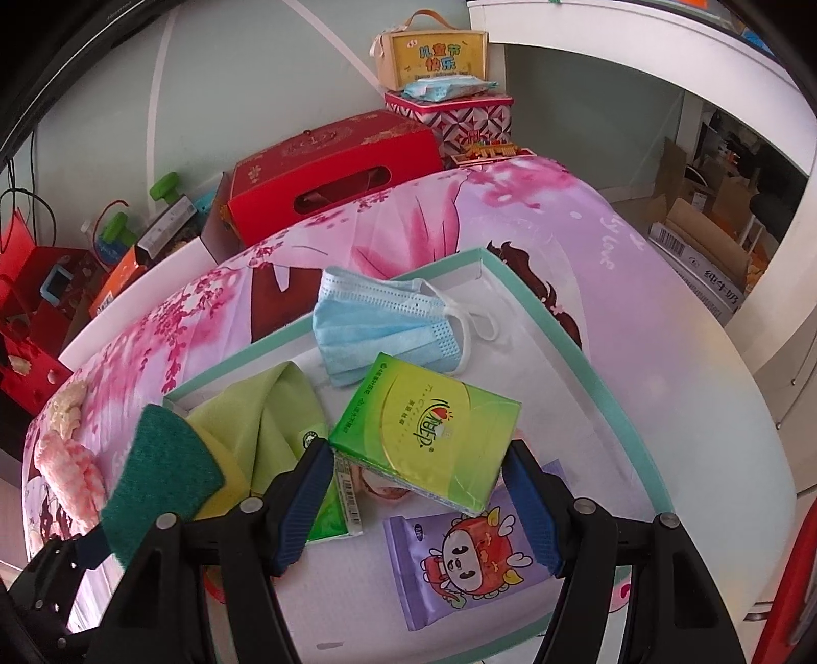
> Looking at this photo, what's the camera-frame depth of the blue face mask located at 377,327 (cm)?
19.2
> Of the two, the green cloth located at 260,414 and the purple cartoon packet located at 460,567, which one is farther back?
green cloth
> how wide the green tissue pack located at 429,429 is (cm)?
5.9
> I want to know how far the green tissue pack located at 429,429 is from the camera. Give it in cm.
10.9
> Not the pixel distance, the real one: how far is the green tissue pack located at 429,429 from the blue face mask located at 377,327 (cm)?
9.8
